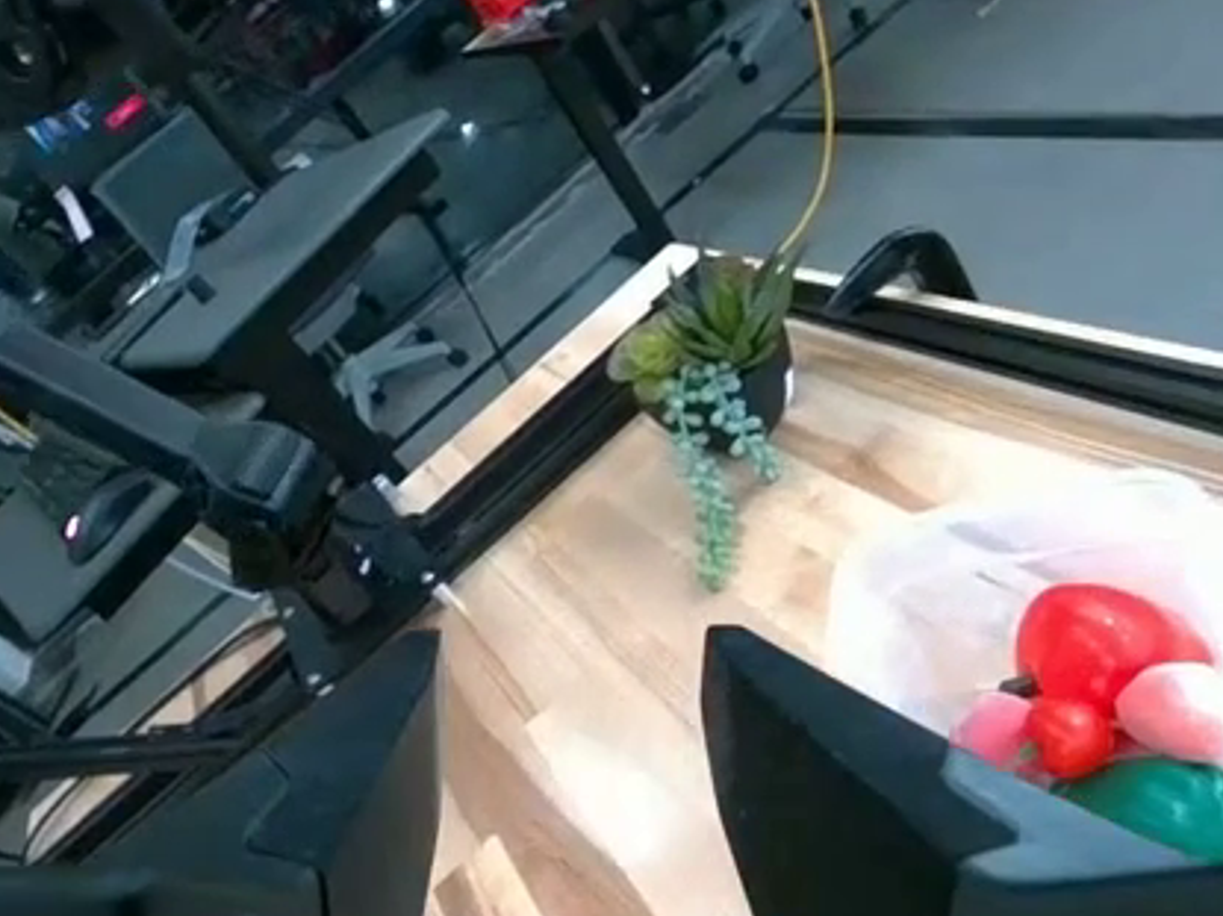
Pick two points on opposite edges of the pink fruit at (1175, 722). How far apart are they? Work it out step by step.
Actual size ≈ 2.7 cm
Endpoints: (1175, 664), (1175, 755)
Size in the image = 755 − 664 = 91 px
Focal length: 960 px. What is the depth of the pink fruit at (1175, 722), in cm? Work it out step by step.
Distance from the camera = focal length × actual size ÷ size in the image = 960 × 2.7 ÷ 91 = 28.5 cm
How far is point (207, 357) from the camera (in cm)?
107.9
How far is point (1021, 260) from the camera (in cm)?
198.9
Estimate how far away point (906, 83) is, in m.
2.889
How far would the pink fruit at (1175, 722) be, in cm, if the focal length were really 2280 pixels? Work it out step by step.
Distance from the camera = focal length × actual size ÷ size in the image = 2280 × 2.7 ÷ 91 = 67.6 cm
